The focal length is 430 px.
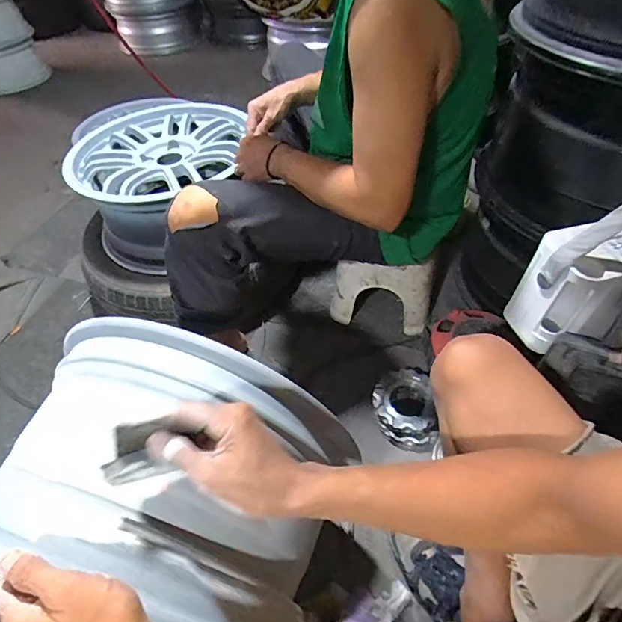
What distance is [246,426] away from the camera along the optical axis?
0.36m

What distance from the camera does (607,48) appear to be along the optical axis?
1.788 ft

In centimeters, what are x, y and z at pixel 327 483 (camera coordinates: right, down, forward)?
(1.4, 14.1, 35.2)

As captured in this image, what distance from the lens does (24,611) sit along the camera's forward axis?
304 millimetres

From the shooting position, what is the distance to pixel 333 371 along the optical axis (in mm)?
908

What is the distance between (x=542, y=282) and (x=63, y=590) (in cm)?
58.7

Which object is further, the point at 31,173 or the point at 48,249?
the point at 31,173

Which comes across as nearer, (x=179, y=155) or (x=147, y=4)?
(x=179, y=155)

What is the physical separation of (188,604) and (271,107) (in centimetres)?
78.7

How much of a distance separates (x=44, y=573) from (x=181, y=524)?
0.12 m

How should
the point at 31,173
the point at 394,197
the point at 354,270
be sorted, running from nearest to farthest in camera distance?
the point at 394,197, the point at 354,270, the point at 31,173

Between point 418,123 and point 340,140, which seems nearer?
point 418,123

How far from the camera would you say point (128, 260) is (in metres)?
0.96

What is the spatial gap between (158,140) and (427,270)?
67.1 cm

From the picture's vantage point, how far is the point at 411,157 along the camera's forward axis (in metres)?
0.57

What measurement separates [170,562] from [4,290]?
108.5cm

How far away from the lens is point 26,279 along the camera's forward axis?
1.18 m

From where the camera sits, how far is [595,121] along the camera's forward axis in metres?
0.62

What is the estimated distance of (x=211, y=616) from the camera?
367 millimetres

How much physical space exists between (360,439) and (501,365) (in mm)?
461

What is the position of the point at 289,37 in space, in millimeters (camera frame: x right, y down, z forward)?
(-65, -842, 1302)

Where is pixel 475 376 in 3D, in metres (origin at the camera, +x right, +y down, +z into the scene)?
(0.178, 0.071, 0.459)

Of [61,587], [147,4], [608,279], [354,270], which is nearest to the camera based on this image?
[61,587]
